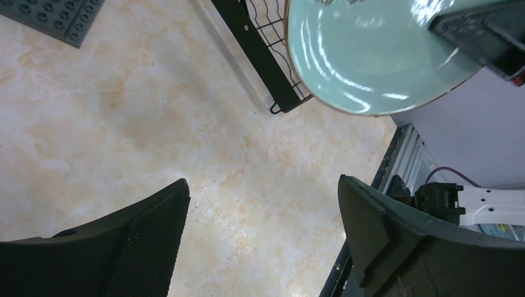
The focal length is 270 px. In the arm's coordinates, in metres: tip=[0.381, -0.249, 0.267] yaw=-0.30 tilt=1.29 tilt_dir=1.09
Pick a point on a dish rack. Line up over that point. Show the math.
Dish rack: at (245, 12)
Spot straight below the gripper: (164, 221)
Gap right in the image ≈ 0.057 m
Gap up in the image ≈ 0.315 m
Image right, in the arm's axes = (cos(yaw), sin(yaw)) = (cos(-0.30), sin(-0.30)) = (0.955, -0.296)
Image up, in the arm's axes = (-sin(yaw), cos(yaw)) = (0.296, 0.955)
Move = gap right · image right + gap up · image up = 0.057 · (0.955, -0.296) + 0.315 · (0.296, 0.955) = (0.148, 0.284) m
New position = tip + move = (0.381, -0.249) + (0.148, 0.284) = (0.529, 0.035) m
Length of the move = √(0.148² + 0.284²) = 0.320 m
Lined up to begin with (within 0.02 m)? 0.320 ≥ 0.02, so no
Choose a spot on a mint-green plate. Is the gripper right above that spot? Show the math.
Mint-green plate: at (376, 66)
Spot straight below the gripper: (164, 221)
Gap right in the image ≈ 0.114 m
Gap up in the image ≈ 0.124 m
Image right, in the arm's axes = (cos(yaw), sin(yaw)) = (cos(-0.30), sin(-0.30)) = (0.955, -0.296)
Image up, in the arm's axes = (-sin(yaw), cos(yaw)) = (0.296, 0.955)
Move = gap right · image right + gap up · image up = 0.114 · (0.955, -0.296) + 0.124 · (0.296, 0.955) = (0.146, 0.085) m
New position = tip + move = (0.381, -0.249) + (0.146, 0.085) = (0.527, -0.164) m
Length of the move = √(0.146² + 0.085²) = 0.169 m
Lined up (within 0.02 m)? 0.169 ≥ 0.02, so no
